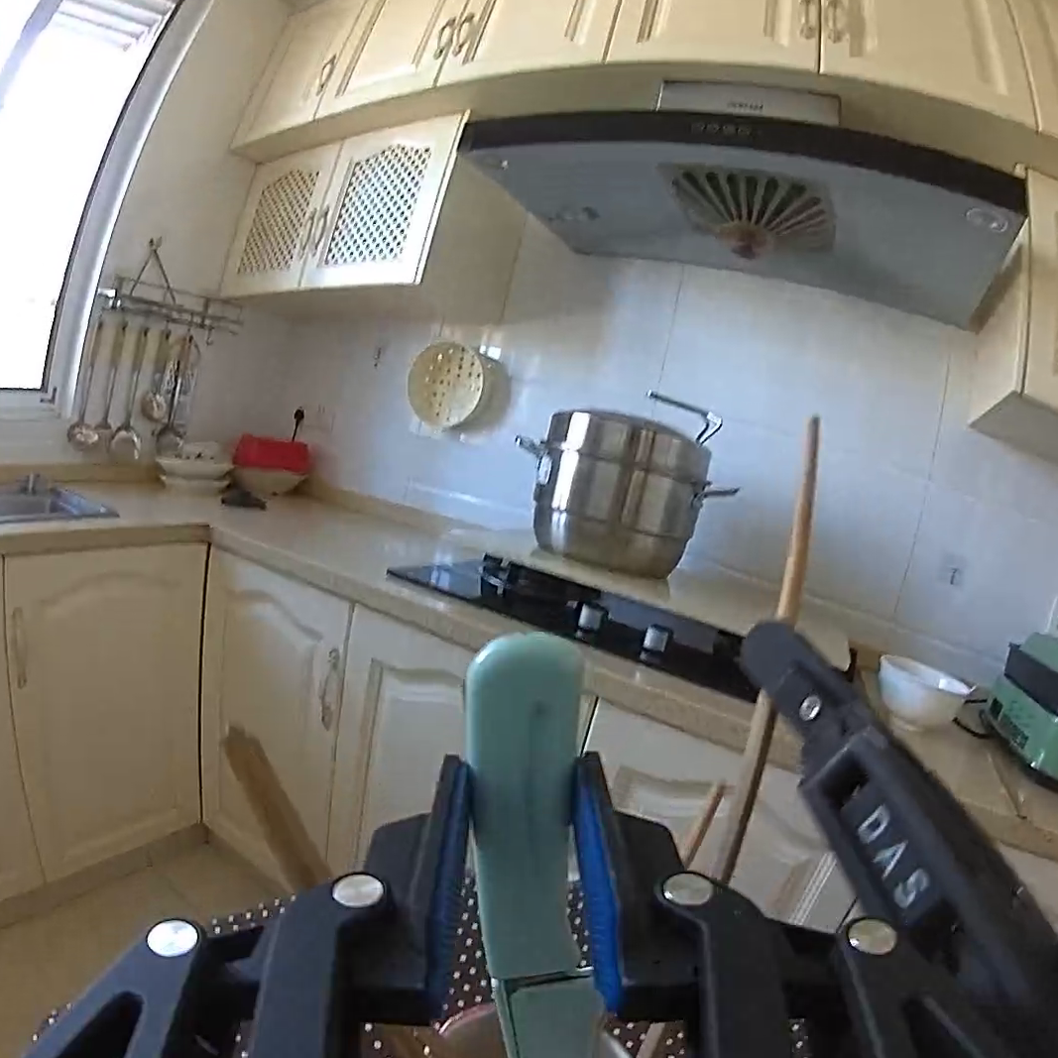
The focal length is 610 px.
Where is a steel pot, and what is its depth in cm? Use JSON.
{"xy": [623, 487], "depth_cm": 90.9}
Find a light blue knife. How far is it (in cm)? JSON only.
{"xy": [524, 679], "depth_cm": 11.1}
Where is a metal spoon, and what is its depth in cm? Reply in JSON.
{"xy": [83, 433], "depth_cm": 117.7}
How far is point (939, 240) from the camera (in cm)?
62.2
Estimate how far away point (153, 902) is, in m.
1.01
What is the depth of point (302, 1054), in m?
0.05
